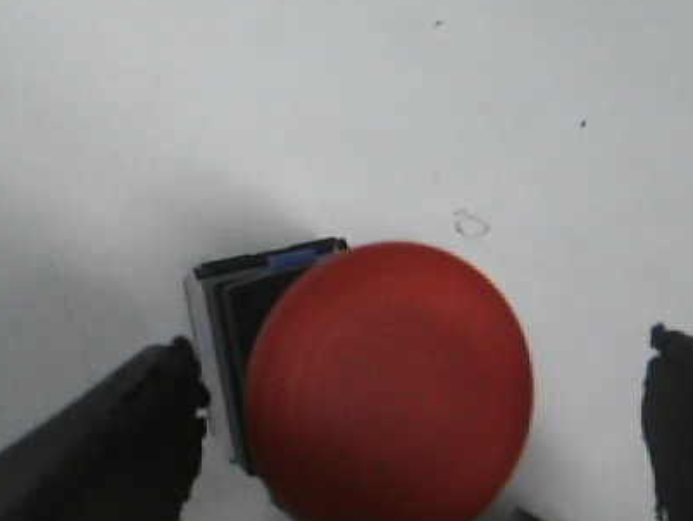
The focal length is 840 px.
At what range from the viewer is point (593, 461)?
0.666 ft

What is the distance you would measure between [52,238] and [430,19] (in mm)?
94

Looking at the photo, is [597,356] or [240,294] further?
[597,356]

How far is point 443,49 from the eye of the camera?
0.632 ft

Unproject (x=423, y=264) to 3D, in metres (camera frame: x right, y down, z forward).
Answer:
(0.010, 0.001, 0.110)

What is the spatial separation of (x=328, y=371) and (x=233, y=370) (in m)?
0.040

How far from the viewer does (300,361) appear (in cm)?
10.4

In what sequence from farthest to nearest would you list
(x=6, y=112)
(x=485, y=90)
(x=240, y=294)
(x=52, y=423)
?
(x=485, y=90)
(x=6, y=112)
(x=240, y=294)
(x=52, y=423)

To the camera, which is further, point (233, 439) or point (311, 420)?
point (233, 439)

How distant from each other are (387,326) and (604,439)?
11.8 centimetres

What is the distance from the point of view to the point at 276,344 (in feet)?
0.344

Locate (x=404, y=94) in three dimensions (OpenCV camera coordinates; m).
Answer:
(0.013, -0.038, 0.189)

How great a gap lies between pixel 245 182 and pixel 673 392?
0.098 metres

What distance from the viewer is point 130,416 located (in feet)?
0.329

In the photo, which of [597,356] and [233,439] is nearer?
[233,439]

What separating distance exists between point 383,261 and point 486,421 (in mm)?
25

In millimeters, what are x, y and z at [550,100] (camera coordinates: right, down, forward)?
(50, -39, 201)

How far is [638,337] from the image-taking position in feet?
0.684

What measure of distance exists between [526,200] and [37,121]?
10.7 cm

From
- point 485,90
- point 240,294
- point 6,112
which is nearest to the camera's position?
point 240,294

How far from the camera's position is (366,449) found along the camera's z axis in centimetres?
10.6

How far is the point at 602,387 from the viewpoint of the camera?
0.205 metres

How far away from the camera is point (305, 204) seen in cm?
18.2
